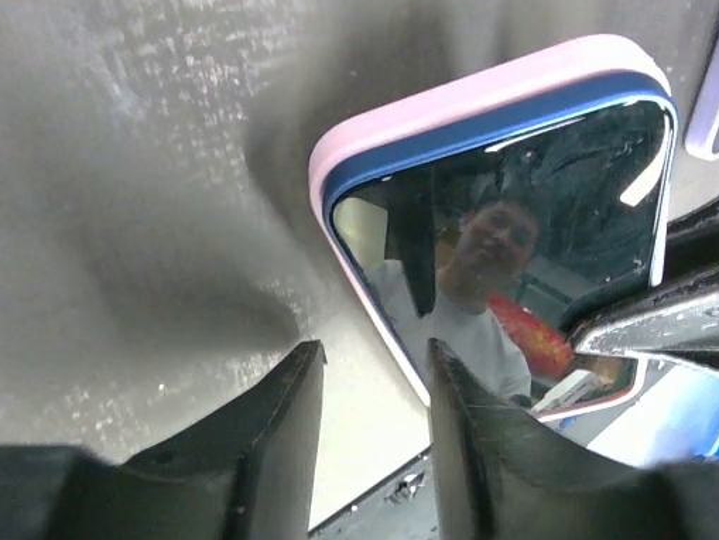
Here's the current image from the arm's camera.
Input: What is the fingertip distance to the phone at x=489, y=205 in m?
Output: 0.055 m
